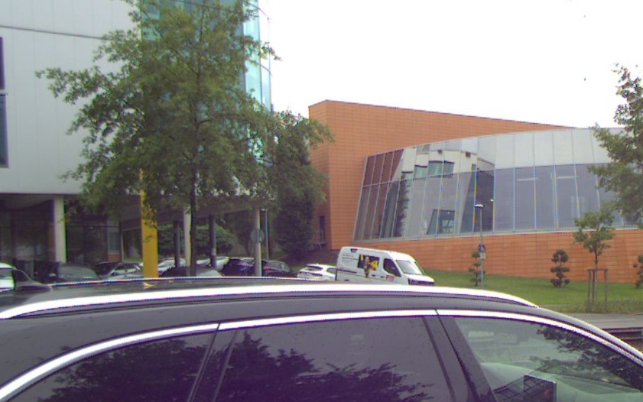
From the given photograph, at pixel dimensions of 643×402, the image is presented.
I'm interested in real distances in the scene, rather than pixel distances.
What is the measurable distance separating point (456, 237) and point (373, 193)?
10019 millimetres

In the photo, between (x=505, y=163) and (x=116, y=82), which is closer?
(x=116, y=82)

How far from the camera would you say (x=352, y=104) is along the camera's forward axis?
65496 mm

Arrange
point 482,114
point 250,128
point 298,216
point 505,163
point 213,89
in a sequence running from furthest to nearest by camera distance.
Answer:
point 482,114, point 298,216, point 505,163, point 250,128, point 213,89

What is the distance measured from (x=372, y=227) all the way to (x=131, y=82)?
1667 inches

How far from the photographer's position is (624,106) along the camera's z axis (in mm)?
38614

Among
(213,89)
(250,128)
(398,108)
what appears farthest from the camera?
(398,108)

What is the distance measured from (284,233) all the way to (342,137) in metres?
9.59

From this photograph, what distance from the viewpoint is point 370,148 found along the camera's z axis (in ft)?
217

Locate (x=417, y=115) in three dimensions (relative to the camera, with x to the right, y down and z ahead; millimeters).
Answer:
(8943, -7555, 69213)

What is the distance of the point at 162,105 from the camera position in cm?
2476

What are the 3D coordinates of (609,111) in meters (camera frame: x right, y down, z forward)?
(15.20, -4.51, 38.71)

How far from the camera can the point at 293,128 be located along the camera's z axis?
26.6 meters

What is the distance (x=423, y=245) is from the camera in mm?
56347

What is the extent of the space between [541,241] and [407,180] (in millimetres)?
12334

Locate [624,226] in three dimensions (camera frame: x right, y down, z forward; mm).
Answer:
(21380, 1703, 51278)

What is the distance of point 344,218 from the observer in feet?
211

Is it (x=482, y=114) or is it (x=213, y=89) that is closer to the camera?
(x=213, y=89)

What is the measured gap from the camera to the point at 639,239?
167 ft

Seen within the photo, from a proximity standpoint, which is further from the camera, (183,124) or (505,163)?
(505,163)

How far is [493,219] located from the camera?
217 ft

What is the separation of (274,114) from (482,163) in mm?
32147

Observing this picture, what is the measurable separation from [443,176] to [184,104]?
145 ft
